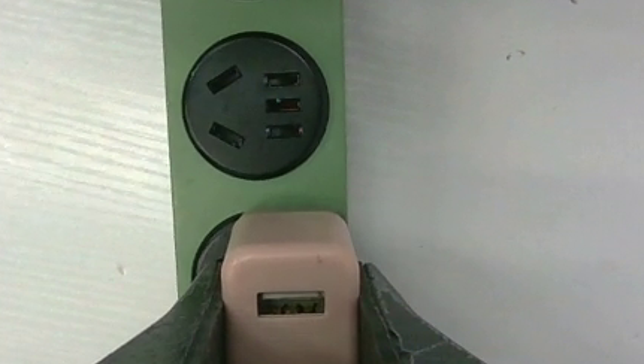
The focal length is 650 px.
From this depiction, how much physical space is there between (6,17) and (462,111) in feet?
0.47

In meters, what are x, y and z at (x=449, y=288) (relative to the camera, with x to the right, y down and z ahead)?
(0.041, 0.035, 0.210)

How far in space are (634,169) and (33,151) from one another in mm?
189

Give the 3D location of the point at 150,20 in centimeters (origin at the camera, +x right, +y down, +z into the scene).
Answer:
(-5.2, -4.9, 19.4)

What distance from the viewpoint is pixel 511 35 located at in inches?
7.74

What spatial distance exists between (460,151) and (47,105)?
129 millimetres

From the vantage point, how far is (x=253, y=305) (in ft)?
0.39

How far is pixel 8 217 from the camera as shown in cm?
20.5

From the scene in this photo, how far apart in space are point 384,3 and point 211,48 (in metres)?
0.06

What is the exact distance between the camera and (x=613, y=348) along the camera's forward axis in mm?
215

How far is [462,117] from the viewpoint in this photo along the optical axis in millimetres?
201

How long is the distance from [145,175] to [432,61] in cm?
9.6

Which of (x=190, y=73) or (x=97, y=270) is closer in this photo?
(x=190, y=73)

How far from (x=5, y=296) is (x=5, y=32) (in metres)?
0.09

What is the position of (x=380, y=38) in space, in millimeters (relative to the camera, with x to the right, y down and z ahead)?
(17, -43, 196)

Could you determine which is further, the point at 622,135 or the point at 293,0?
the point at 622,135

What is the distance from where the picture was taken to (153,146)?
20.1cm

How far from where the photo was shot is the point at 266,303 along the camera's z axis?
0.12 m

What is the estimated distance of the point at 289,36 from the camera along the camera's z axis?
0.522 feet

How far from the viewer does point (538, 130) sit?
0.20 meters
